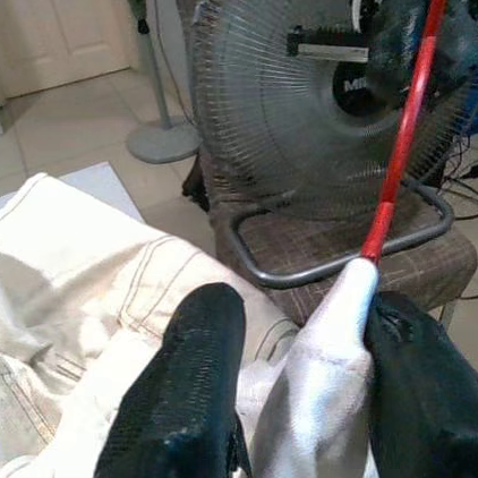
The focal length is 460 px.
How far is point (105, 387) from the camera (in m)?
0.29
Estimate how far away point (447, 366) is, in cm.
6.9
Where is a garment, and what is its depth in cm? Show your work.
Pixel: (312, 452)
Edges: (270, 393), (367, 418)
Size in pixels = √((367 − 270)² + (418 − 393)²) = 100 px
Real size ≈ 1.8 cm
Distance from the camera = focal length × real size / size in pixels = 460 × 1.8 / 100 = 8.3 cm
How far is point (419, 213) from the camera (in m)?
0.94
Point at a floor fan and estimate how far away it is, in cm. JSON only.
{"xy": [323, 100], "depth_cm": 62.8}
